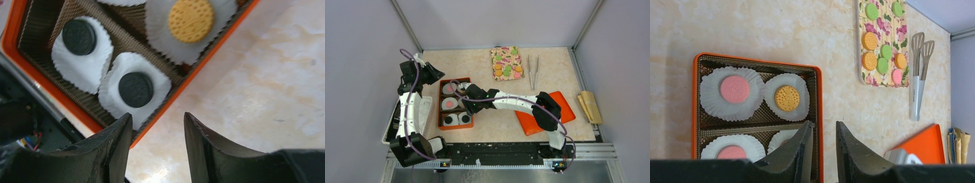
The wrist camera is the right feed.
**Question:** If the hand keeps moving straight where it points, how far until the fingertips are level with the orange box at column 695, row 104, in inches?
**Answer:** roughly 3 in

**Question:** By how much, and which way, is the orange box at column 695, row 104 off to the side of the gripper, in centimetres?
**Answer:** left: 16 cm

